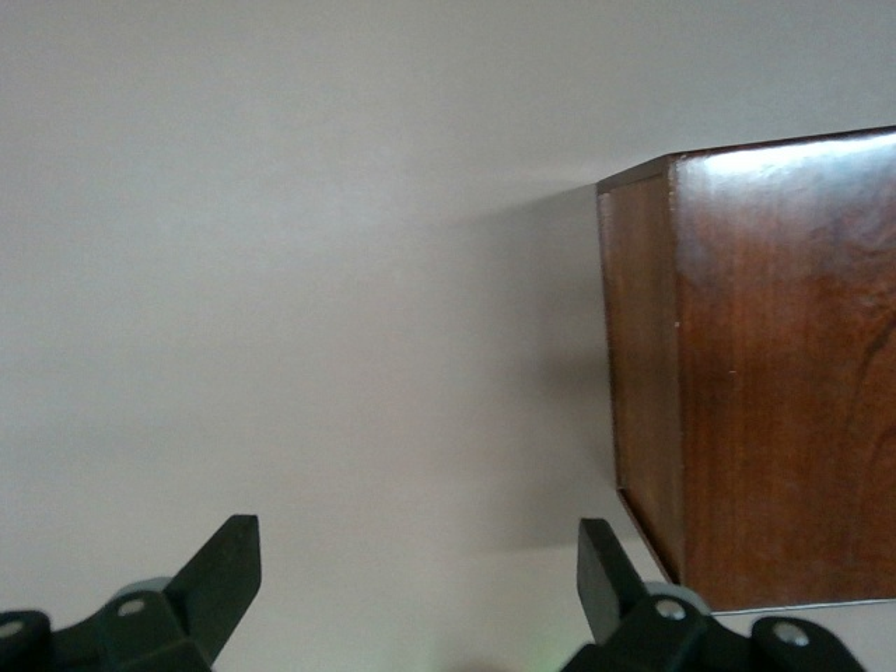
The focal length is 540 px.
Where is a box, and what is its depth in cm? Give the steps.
Pixel: (758, 378)
Opposite edges: (744, 145), (777, 605)
Size in pixels = √((777 − 744)² + (605 − 145)²) = 461 px
True size ≈ 33.6 cm
Distance = focal length × true size / size in pixels = 540 × 33.6 / 461 = 39.4 cm
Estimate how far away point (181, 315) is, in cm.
60.0
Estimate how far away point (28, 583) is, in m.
0.67
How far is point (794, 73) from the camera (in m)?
0.53
